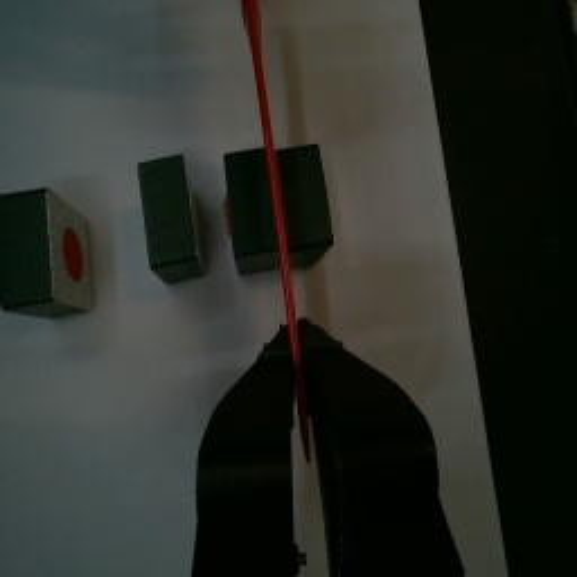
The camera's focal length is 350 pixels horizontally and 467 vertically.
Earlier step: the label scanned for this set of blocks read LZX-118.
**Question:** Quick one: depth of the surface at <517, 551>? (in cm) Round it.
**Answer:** 16

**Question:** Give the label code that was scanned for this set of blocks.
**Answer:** LZX-118

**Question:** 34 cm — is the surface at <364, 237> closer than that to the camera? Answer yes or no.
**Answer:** Yes

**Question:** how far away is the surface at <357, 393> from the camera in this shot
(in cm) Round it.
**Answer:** 9

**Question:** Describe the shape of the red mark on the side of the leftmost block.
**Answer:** Round, like a circle or oval

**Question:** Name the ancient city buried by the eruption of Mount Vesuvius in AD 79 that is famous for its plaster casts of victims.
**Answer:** Pompeii

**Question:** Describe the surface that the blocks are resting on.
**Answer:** A plain, pale surface, like a white sheet

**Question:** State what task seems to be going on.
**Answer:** A gripper is holding a red cord or rod over some dark green blocks.

